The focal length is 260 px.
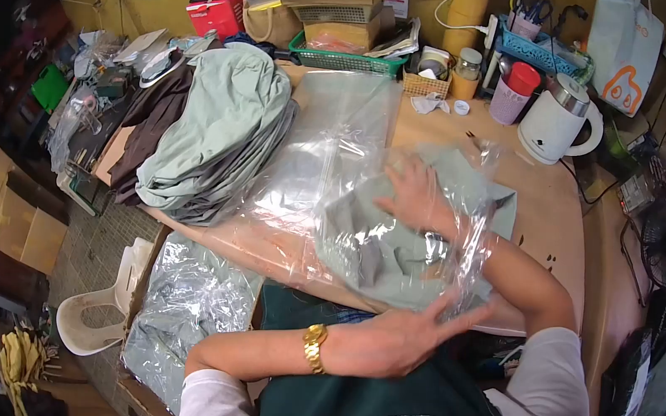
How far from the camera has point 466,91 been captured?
1.873 feet

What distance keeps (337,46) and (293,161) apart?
353mm

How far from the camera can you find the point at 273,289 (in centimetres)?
53.2

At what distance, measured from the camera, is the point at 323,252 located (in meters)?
0.33

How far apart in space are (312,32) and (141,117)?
0.54 meters

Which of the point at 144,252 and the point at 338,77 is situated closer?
the point at 338,77

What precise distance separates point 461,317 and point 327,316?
0.914 ft

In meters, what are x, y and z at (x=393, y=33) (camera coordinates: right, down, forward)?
(0.186, -0.543, 0.652)

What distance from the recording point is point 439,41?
631 mm

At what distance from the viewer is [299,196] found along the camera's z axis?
0.48 meters

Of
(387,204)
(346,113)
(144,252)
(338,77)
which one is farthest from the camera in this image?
(144,252)

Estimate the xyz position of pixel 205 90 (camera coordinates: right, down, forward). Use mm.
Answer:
(-296, -266, 494)

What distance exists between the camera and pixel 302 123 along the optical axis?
568 millimetres

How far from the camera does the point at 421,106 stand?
0.58 meters

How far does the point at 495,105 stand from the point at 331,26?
481mm

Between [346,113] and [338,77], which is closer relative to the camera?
[346,113]

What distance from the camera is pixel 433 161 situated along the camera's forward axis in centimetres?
40.7

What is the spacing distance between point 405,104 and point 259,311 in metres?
0.61

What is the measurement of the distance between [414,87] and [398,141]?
0.611ft

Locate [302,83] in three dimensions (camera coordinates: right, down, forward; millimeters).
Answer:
(-85, -341, 647)

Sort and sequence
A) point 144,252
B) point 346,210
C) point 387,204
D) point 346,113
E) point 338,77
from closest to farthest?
point 346,210
point 387,204
point 346,113
point 338,77
point 144,252

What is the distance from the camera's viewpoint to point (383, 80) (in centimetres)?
60.8
